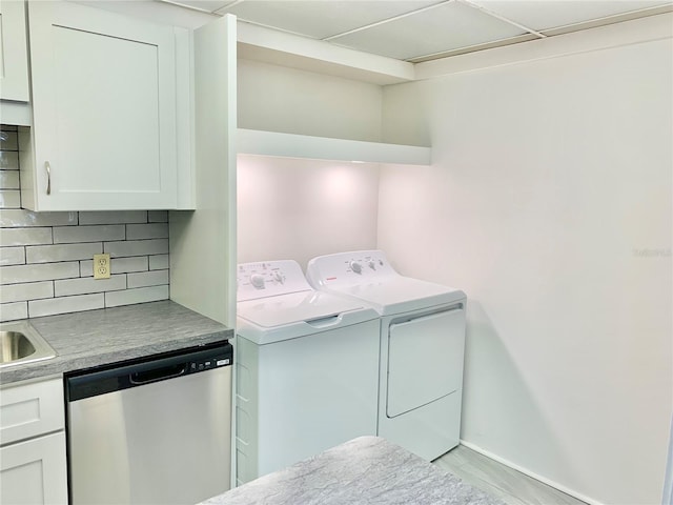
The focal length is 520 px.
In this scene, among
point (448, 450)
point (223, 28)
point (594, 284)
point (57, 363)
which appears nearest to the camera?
point (57, 363)

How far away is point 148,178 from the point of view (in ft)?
6.89

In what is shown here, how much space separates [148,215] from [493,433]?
2.20 metres

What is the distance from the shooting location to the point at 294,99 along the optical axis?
2949 millimetres

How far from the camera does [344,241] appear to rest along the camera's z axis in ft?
10.9

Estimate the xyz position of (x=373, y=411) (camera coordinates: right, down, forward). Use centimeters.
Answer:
(18, 77, 254)

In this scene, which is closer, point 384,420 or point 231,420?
point 231,420

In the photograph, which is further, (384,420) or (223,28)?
(384,420)

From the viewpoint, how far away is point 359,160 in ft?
9.13

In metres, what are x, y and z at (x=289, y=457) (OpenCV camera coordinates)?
(-0.20, 0.88, 2.24)

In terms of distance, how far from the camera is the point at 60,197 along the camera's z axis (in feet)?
6.18

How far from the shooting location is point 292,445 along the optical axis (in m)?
2.24

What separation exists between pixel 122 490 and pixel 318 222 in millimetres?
1782

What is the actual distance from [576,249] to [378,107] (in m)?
1.56

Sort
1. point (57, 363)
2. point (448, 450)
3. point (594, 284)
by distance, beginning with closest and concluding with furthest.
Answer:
1. point (57, 363)
2. point (594, 284)
3. point (448, 450)

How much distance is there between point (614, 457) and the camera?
2473 mm

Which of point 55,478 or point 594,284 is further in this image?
point 594,284

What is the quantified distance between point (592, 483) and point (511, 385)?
582 mm

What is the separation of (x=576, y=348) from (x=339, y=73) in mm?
1959

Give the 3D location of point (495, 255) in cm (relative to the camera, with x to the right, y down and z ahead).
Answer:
(87, 1, 286)

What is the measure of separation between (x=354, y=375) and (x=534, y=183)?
1.33 m

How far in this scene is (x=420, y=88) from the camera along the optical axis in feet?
10.4

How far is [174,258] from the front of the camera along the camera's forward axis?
8.10 feet
